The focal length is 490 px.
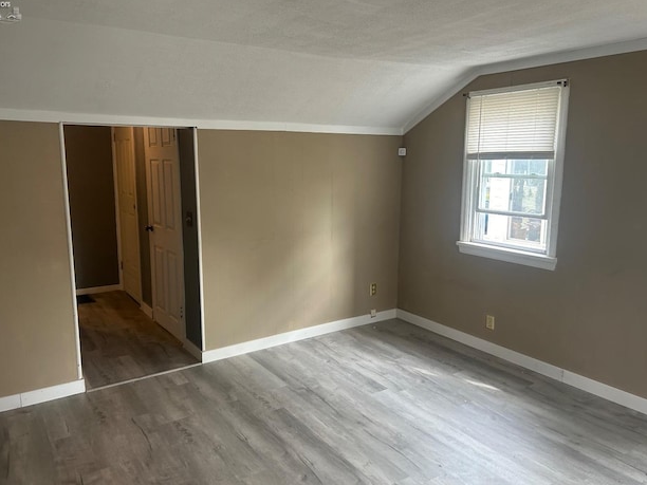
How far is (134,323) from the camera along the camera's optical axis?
16.0 feet

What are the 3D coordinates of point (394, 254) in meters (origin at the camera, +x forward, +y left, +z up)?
(5.06, -0.73, -0.12)

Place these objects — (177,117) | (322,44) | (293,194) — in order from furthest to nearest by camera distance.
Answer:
(293,194) > (177,117) > (322,44)

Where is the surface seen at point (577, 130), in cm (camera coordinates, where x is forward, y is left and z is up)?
(342, -176, 77)

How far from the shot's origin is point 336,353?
167 inches

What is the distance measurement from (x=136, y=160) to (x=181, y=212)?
4.26ft

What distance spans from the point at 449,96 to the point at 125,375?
352cm

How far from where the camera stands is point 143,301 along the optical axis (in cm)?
527

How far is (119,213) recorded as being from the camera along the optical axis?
580cm

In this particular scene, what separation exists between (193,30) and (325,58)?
1044mm

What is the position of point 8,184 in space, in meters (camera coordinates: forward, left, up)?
(3.06, 1.96, 0.36)

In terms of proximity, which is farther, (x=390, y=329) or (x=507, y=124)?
(x=390, y=329)

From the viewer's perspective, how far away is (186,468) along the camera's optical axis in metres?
2.66

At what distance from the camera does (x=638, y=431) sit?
3.03m

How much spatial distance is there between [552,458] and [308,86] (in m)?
2.89

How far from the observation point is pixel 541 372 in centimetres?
381

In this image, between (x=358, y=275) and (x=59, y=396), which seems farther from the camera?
(x=358, y=275)

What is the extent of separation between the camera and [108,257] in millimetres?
5922

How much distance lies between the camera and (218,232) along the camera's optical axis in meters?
3.96

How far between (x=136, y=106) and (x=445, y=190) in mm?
2662

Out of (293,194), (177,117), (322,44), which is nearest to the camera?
(322,44)

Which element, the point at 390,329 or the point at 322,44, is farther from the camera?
the point at 390,329

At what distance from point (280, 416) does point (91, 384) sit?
1.47 meters
